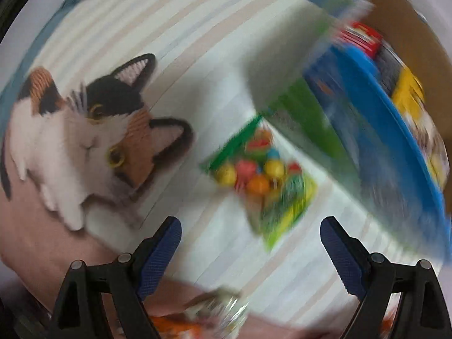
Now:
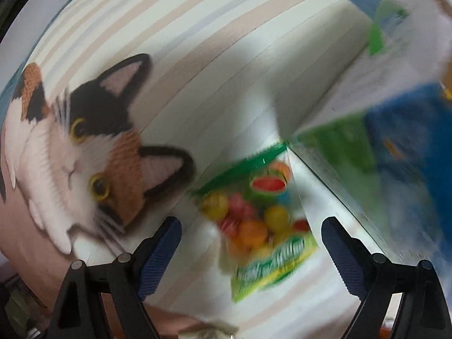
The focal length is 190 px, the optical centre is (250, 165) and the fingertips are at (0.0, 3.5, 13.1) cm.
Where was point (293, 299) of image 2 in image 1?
[286, 256]
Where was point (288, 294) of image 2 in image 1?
[282, 249]
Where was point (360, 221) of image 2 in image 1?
[333, 174]
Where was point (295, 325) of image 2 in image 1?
[295, 284]
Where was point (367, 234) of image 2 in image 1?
[343, 187]
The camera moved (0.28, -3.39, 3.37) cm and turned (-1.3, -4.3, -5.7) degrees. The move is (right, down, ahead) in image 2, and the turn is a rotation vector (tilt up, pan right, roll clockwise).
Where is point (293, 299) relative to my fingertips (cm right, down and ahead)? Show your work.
Same point in image 1: (286, 256)
Lens distortion: too large to triangulate
Estimated depth ≈ 14.1 cm
Right of the camera ≈ 4.0 cm
Down from the camera ≈ 12.4 cm
From the fingertips = (right, down, depth) - fingertips = (4.0, 12.4, 14.1) - (0.0, 3.5, 13.1) = (4.0, 8.9, 1.0) cm
Between the fingers? no
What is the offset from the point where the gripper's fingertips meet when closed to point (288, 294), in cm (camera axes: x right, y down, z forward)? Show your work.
Same point in image 1: (282, 249)
Lens distortion: too large to triangulate
Estimated depth ≈ 14.0 cm
Right of the camera ≈ 3.4 cm
Down from the camera ≈ 11.5 cm
From the fingertips = (right, down, depth) - fingertips = (3.4, 11.5, 14.0) - (0.0, 3.5, 13.1) = (3.4, 8.0, 0.9) cm
Between the fingers? no
